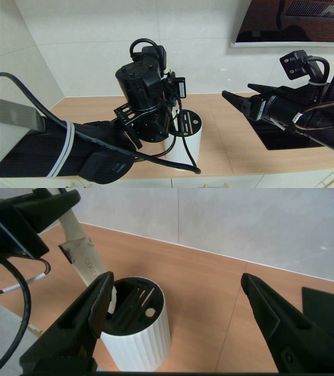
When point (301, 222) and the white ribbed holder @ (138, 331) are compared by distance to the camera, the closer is the white ribbed holder @ (138, 331).
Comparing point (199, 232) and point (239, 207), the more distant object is point (199, 232).
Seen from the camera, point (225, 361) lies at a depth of 0.451 m.
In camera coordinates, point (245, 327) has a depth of 0.516 m.
